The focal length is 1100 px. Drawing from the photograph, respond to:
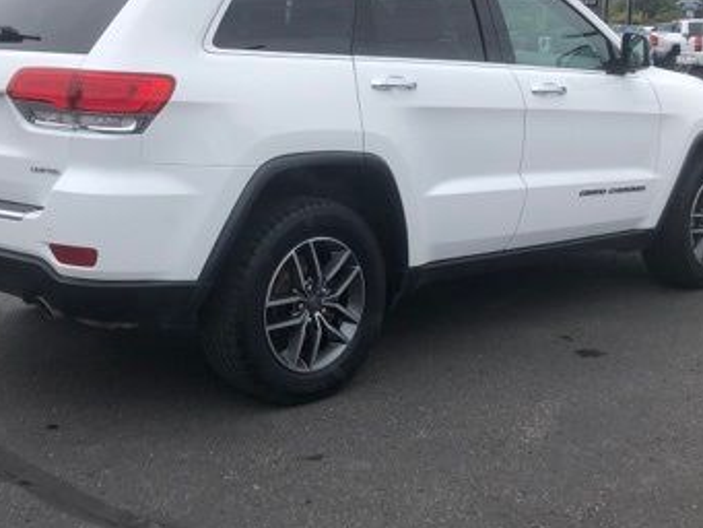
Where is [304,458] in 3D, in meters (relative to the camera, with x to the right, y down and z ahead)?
(-0.17, 0.69, 3.98)

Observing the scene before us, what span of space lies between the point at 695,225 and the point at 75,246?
12.7ft

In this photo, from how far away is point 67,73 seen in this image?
12.2 feet

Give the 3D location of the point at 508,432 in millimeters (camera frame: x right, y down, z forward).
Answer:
(591, 631, 4261)

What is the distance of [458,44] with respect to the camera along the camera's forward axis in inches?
193

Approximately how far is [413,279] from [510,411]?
693 millimetres

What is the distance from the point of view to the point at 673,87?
601cm

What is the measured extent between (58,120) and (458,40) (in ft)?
6.38

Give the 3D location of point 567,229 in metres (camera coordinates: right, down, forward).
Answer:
(1.06, -0.17, 5.43)

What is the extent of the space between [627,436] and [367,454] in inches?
39.5

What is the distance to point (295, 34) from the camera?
426 centimetres

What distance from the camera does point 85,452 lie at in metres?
3.98

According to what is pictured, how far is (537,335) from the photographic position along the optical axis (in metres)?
5.48

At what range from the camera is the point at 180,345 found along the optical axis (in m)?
5.20

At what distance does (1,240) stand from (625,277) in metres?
3.98

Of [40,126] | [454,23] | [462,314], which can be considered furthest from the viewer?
[462,314]

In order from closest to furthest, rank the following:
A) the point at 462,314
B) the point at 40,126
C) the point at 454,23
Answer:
the point at 40,126 → the point at 454,23 → the point at 462,314

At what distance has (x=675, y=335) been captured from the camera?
218 inches

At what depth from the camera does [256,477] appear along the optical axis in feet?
12.5

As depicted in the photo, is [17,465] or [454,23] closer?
[17,465]

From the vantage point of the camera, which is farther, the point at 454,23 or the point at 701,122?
the point at 701,122

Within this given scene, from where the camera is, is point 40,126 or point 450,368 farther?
point 450,368

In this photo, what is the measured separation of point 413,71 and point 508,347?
1.47 metres
